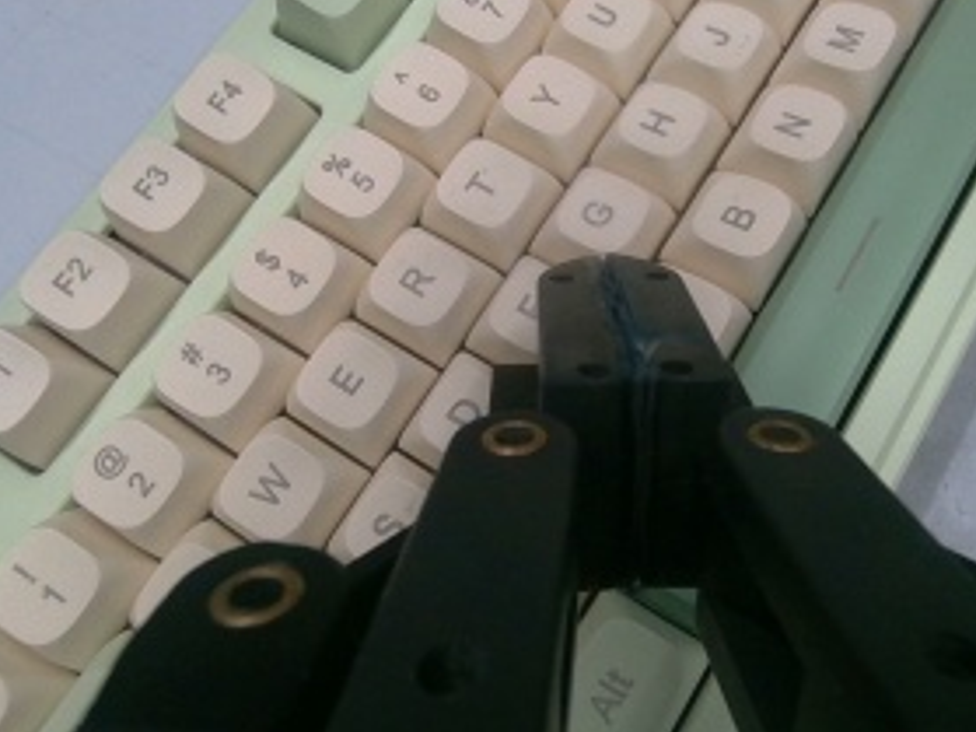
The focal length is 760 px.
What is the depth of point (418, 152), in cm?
12.6
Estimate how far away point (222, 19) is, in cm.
18.5
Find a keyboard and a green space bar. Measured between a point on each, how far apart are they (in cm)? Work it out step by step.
Keyboard: at (781, 117), depth ≈ 12.1 cm
Green space bar: at (806, 351), depth ≈ 11.0 cm
Difference in the image plane ≈ 3.8 cm
Depth difference = 12.1 - 11.0 = 1.1 cm
Distance = √(difference in the image plane² + depth difference²) = √(3.8² + 1.1²) = 4.0 cm
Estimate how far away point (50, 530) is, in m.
0.108
